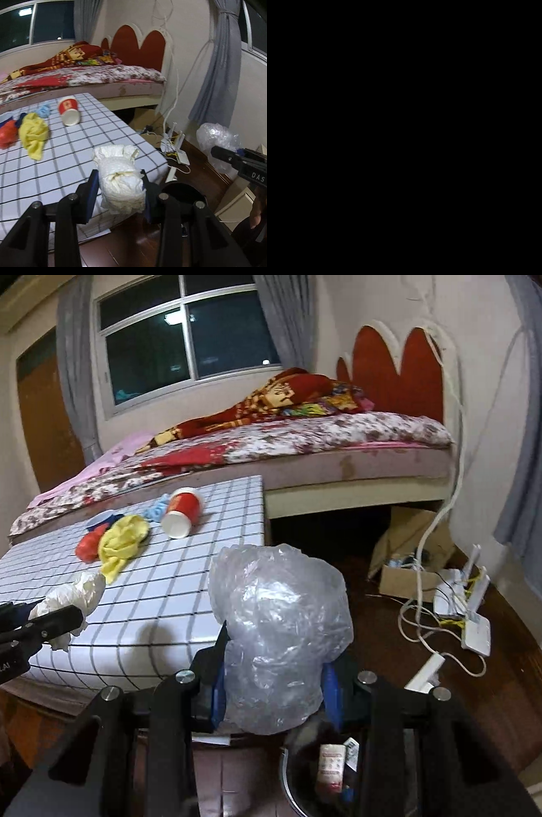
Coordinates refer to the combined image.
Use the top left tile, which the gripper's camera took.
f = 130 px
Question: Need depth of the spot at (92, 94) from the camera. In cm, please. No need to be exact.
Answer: 68 centimeters

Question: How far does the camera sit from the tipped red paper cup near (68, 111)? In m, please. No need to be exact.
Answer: 0.30 meters

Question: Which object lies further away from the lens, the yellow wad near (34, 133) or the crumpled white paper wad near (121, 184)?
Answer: The yellow wad

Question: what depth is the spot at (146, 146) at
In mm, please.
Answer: 294 millimeters

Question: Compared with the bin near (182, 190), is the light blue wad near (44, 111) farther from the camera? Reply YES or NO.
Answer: NO

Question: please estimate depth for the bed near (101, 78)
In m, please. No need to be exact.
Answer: 0.67 meters

